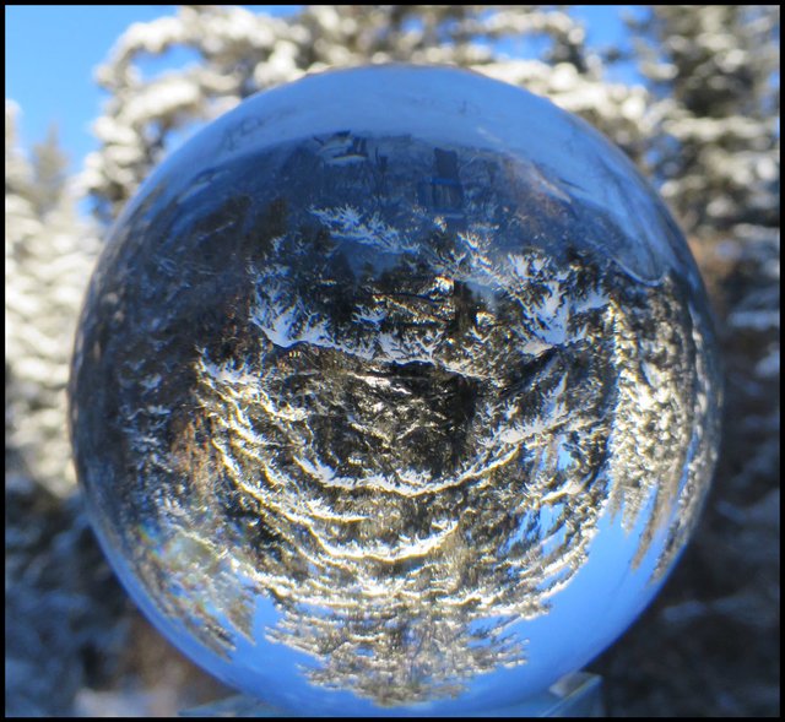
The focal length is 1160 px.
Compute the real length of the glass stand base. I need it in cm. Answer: 5.3 centimetres
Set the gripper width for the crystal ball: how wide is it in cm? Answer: 7.8 centimetres
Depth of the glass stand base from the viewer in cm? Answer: 14.6 centimetres
